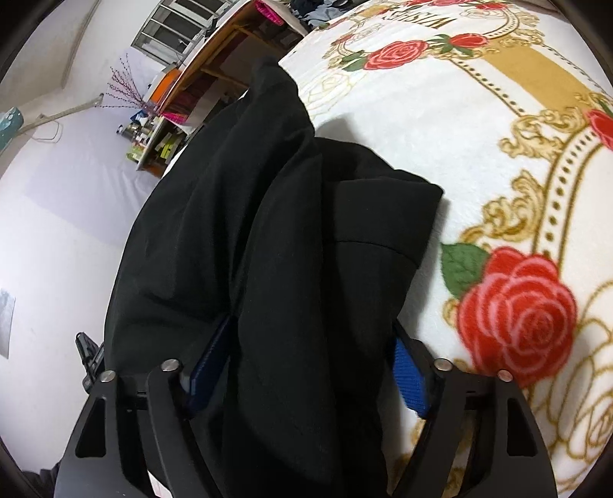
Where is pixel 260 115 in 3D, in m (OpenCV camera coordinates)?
(-0.024, -0.076, 0.109)

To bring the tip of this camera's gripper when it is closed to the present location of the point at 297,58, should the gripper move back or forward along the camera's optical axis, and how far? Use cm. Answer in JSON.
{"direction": "forward", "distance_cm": 36.0}

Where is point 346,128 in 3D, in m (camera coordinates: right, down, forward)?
(0.038, -0.119, 0.194)

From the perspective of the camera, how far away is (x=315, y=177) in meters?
0.10

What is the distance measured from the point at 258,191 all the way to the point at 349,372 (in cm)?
9.0

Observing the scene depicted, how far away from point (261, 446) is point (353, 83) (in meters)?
0.33

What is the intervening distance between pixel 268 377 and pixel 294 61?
2.374ft

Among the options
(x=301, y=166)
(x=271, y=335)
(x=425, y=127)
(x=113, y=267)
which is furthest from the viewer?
(x=113, y=267)

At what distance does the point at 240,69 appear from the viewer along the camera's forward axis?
112.6 cm

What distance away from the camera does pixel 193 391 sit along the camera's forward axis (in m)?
0.06

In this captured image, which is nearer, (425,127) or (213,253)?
(213,253)

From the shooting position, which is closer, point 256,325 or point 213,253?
point 256,325

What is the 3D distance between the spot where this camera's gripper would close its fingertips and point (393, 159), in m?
0.12

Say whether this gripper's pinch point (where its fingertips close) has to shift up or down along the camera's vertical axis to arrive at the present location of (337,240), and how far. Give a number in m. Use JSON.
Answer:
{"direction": "up", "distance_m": 0.043}

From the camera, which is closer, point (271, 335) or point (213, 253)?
point (271, 335)

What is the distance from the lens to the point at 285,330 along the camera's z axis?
81 millimetres

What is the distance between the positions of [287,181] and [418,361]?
92 mm

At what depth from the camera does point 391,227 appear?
0.308 ft

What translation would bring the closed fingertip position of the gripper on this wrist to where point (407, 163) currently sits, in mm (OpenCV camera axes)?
(66, -98, 7)

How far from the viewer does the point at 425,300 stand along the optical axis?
0.333ft

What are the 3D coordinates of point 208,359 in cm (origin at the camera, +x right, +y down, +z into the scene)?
(-3.7, 3.9, 7.8)

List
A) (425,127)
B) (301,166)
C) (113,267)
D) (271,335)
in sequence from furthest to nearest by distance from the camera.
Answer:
(113,267) → (425,127) → (301,166) → (271,335)

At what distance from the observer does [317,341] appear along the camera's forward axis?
0.08 m

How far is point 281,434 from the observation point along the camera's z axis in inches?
2.78

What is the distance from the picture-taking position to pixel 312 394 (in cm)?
7.0

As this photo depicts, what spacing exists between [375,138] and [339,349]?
0.16m

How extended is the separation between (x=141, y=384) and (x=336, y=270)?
9.0 centimetres
